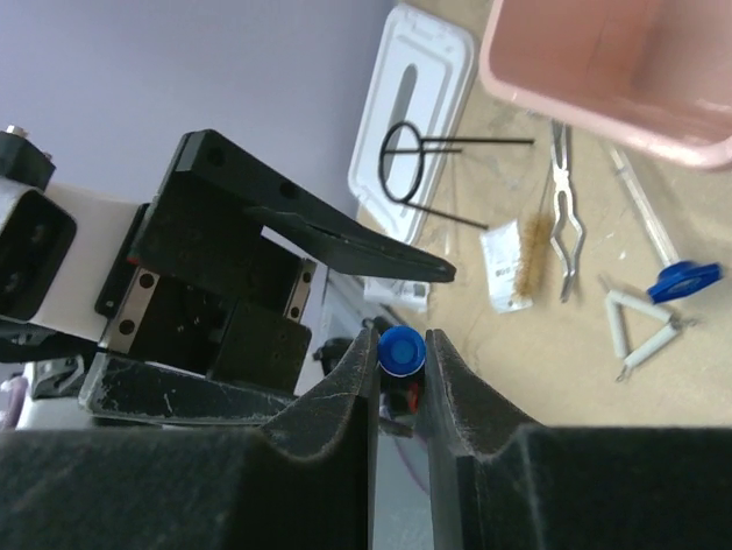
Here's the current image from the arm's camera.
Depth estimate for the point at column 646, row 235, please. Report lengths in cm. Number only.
40.8

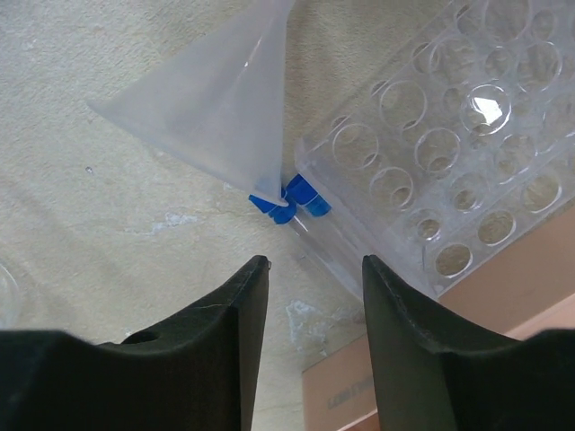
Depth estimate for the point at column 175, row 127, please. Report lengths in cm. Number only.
15.1

